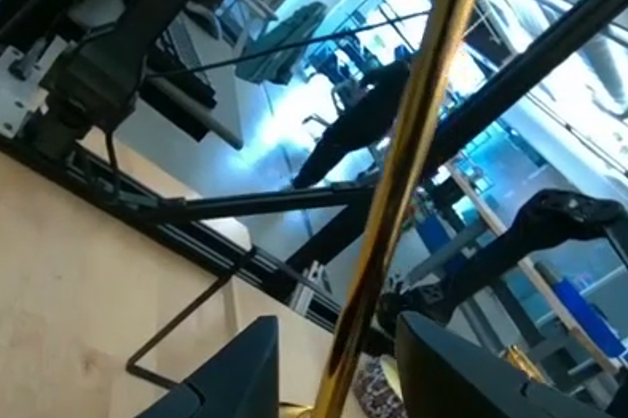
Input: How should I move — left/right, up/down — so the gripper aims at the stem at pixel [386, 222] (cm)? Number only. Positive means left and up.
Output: [-0.7, 2.8]
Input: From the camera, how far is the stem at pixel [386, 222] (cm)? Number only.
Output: 8.8
